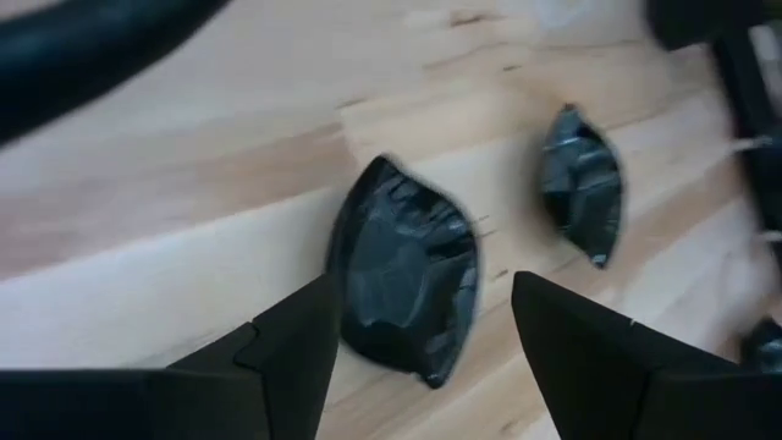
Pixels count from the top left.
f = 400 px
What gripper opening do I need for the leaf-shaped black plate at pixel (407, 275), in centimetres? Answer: My estimate is 7.8 centimetres.
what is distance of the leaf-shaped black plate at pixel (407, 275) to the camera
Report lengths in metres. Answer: About 0.186 metres.
